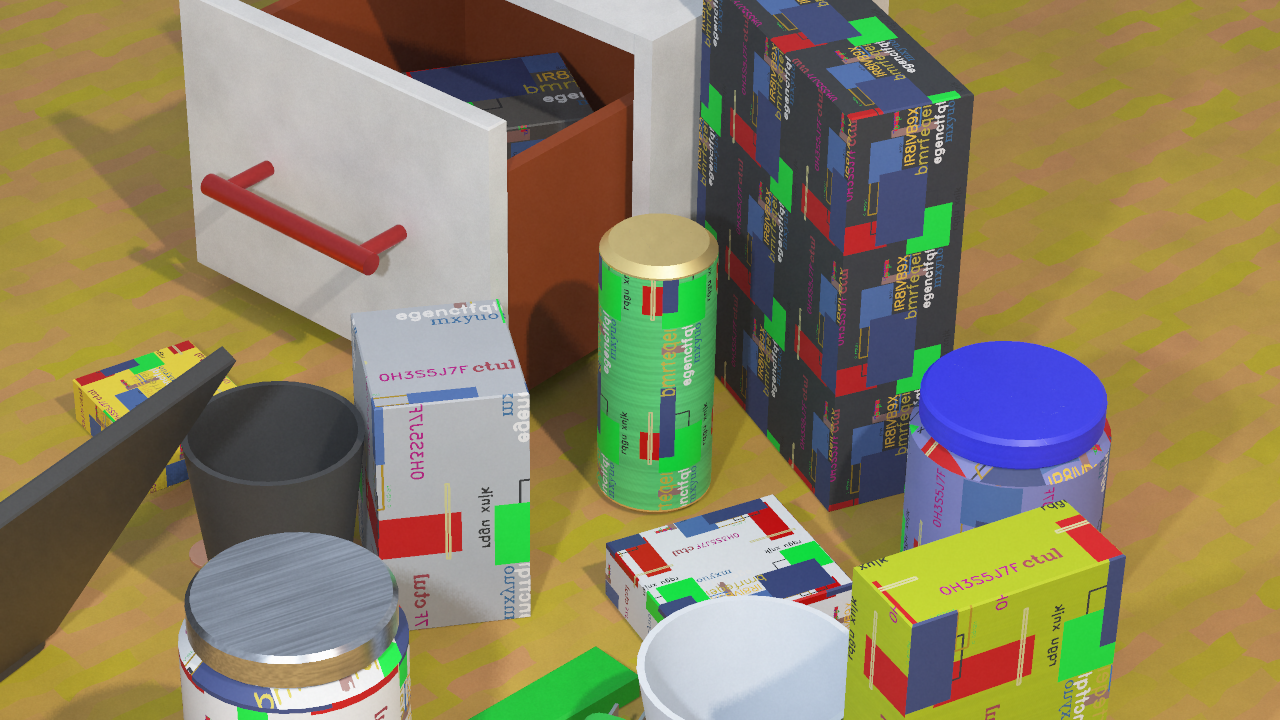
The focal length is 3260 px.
Input: Need the farther of the jar at (294, 634) and the box at (445, 460) from the camera.
Output: the box
Input: Do you think the surface at (763, 247) or the surface at (401, 696) is closer to the camera?
Output: the surface at (401, 696)
Input: What's the camera depth reading for the surface at (386, 33)?
Output: 1.68 meters
Input: Checking: how far is the can at (656, 362) from my camera right now?
Output: 1.45 meters
Input: Find out if the surface at (553, 57) is farther than 1 meter from the camera
(yes/no)
Output: yes
Input: The can at (656, 362) and the surface at (1221, 623): distance?
Output: 0.27 meters
Input: How far do you reckon the jar at (294, 634) is from the box at (445, 460)?
Output: 0.21 meters
